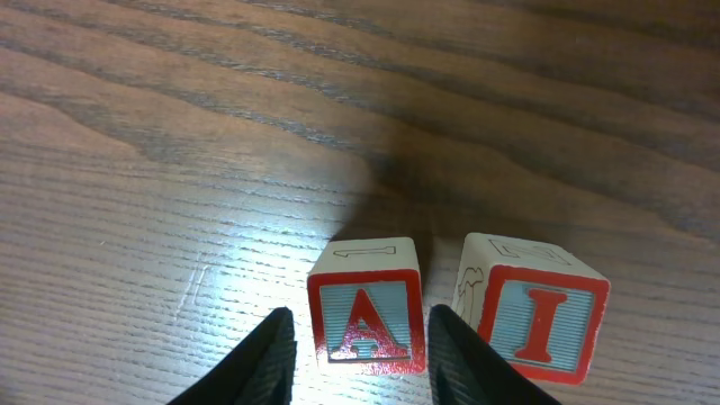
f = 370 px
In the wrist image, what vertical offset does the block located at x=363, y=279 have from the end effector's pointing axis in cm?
1.6 centimeters up
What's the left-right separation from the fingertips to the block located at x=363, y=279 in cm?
0.2 centimeters to the right
